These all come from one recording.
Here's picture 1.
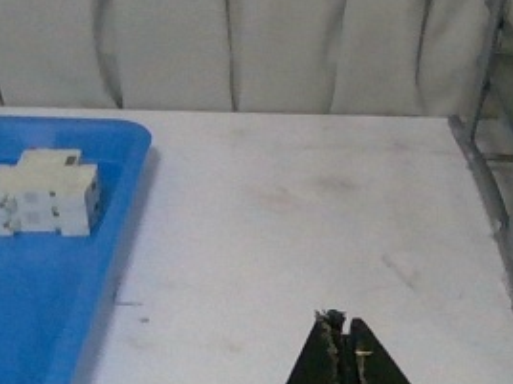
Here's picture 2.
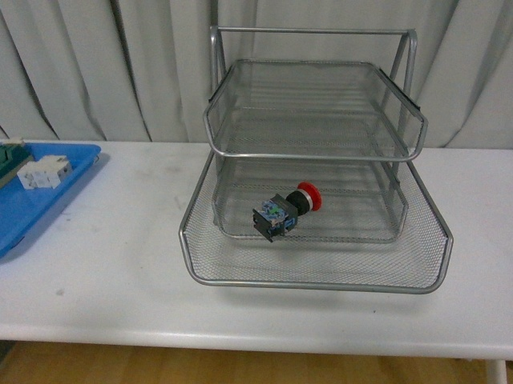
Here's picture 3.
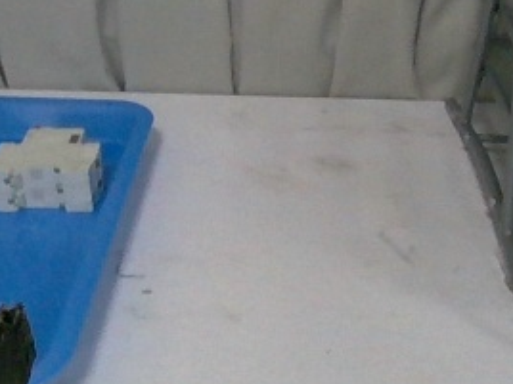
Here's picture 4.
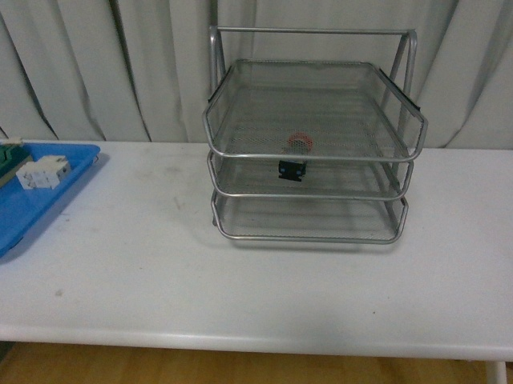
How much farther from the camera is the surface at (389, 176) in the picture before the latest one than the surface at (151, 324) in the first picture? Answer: 136 millimetres
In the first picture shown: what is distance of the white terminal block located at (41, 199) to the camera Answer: 544 millimetres
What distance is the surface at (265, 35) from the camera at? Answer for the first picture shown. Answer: 676 millimetres
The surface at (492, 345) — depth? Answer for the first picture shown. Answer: 472 millimetres
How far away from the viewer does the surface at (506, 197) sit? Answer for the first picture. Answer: 601 millimetres
